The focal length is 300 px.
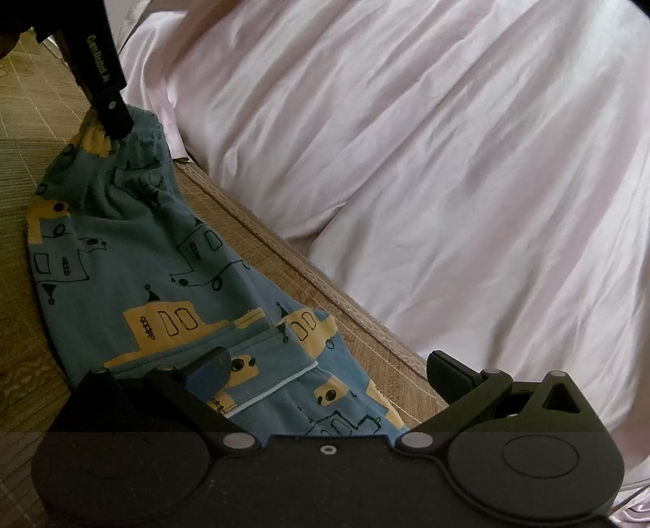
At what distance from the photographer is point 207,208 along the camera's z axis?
312 millimetres

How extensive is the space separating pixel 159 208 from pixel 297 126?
25.3 centimetres

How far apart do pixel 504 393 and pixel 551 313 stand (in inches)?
15.62

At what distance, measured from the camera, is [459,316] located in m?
0.40

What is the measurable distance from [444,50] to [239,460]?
50.1cm

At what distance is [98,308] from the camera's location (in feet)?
0.39

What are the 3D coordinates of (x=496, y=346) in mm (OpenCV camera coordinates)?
(246, 98, 391)

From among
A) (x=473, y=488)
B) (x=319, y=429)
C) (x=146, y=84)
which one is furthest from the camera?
(x=146, y=84)

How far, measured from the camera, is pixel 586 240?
0.33m

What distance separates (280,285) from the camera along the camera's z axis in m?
0.30

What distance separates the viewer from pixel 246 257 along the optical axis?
0.29 meters

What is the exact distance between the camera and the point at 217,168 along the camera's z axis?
15.43 inches

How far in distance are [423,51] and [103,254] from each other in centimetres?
45.6

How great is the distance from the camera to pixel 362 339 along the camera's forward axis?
12.87 inches

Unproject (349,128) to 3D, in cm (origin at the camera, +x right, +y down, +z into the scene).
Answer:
(2.7, -20.7, 37.6)

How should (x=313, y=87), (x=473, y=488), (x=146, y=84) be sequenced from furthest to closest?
(x=313, y=87), (x=146, y=84), (x=473, y=488)

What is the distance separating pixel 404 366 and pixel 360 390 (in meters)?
0.13

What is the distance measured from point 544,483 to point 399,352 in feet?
1.10

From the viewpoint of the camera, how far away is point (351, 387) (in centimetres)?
22.2

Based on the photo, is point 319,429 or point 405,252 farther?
point 405,252

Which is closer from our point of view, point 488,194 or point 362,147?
point 488,194

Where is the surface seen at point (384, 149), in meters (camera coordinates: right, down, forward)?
(0.073, -0.174, 0.373)

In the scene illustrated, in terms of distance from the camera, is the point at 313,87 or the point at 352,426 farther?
the point at 313,87
